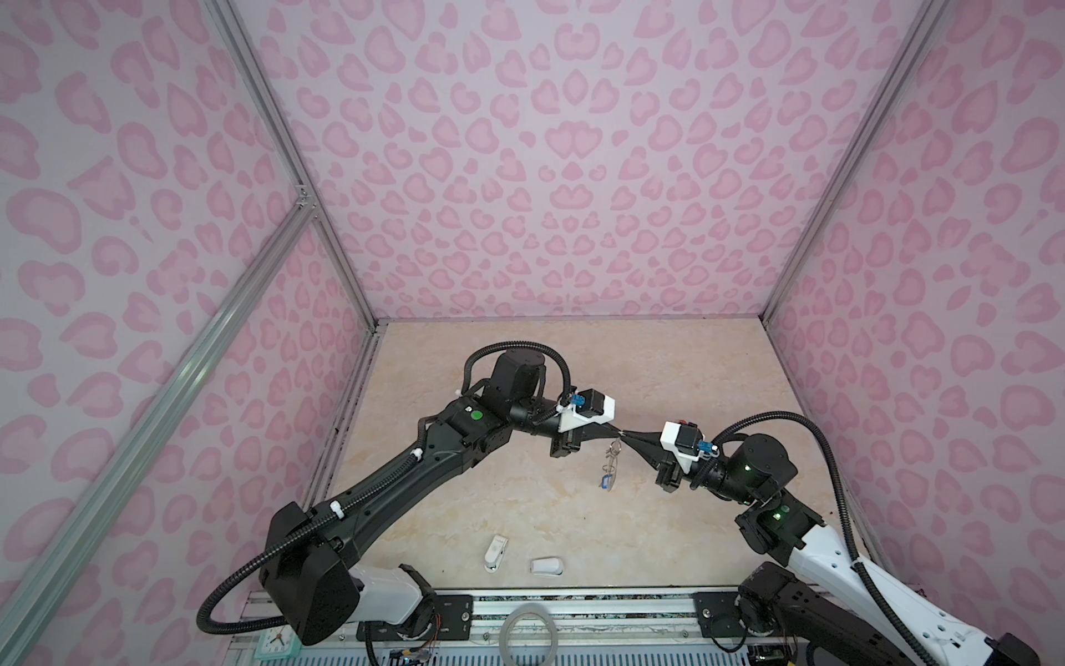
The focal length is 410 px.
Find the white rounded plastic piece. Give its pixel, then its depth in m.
(545, 566), 0.786 m
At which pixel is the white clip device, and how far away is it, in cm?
(494, 555), 78.4 cm
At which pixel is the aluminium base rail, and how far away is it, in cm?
(598, 626), 74.4 cm
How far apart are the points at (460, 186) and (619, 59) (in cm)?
41.5
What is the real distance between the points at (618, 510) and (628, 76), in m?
0.87
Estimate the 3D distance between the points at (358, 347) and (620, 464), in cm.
81.8
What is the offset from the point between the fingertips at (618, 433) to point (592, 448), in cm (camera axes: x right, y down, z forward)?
-3.8, 2.7, 1.9
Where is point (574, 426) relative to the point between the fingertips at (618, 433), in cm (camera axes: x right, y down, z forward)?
-7.3, -2.4, -7.2
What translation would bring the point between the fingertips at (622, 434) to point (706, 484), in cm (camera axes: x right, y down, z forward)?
11.5, 6.4, -5.3
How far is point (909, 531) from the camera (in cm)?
80.1
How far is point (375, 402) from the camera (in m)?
1.06
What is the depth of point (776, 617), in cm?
63.4
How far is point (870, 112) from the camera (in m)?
0.82
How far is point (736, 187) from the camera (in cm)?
95.7
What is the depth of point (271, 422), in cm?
84.8
